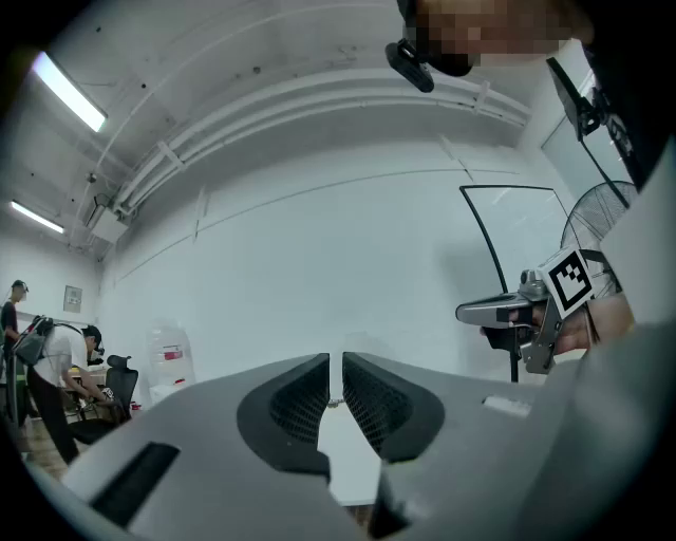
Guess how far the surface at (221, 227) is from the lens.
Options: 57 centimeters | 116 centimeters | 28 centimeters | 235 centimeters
116 centimeters
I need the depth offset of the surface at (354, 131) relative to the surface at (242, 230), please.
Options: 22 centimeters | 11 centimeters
22 centimeters
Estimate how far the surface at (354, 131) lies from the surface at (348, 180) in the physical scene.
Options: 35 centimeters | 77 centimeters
77 centimeters
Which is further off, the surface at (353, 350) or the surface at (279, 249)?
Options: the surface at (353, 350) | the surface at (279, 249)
the surface at (279, 249)
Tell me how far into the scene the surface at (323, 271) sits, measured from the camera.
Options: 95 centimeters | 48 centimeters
95 centimeters
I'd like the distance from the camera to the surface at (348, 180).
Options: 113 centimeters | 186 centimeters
113 centimeters
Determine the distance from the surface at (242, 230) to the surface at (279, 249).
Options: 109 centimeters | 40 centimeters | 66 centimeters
40 centimeters
